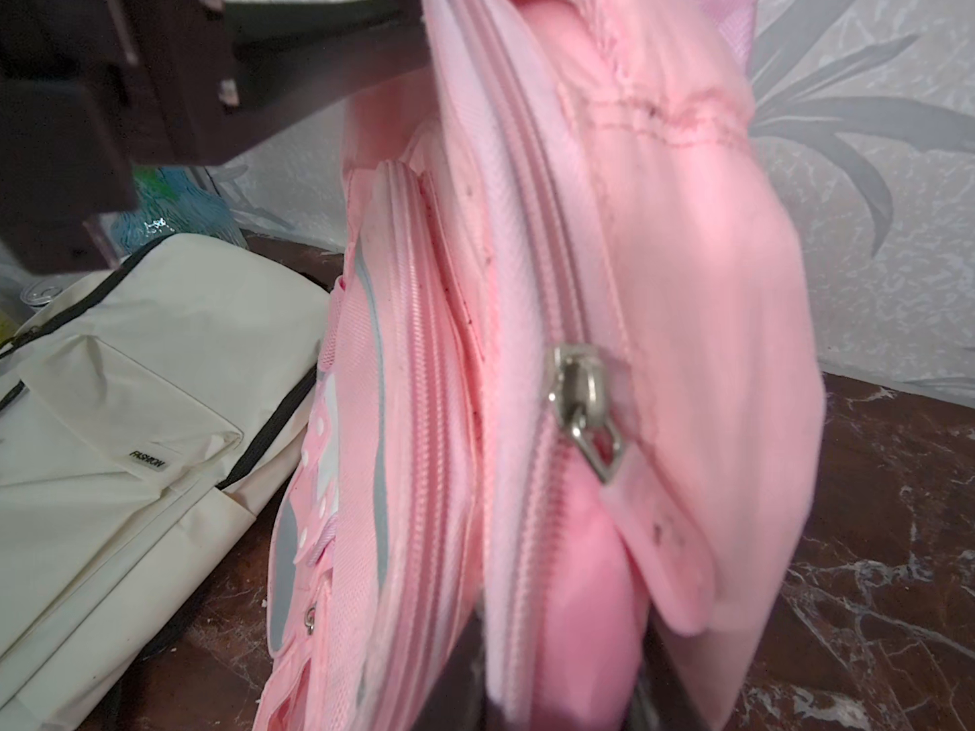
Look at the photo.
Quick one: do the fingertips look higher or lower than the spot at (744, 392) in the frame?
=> lower
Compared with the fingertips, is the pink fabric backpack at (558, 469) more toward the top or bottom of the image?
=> top
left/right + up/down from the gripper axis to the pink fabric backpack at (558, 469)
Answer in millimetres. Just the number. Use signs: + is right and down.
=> [0, -42]
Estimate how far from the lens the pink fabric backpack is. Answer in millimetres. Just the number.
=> 69
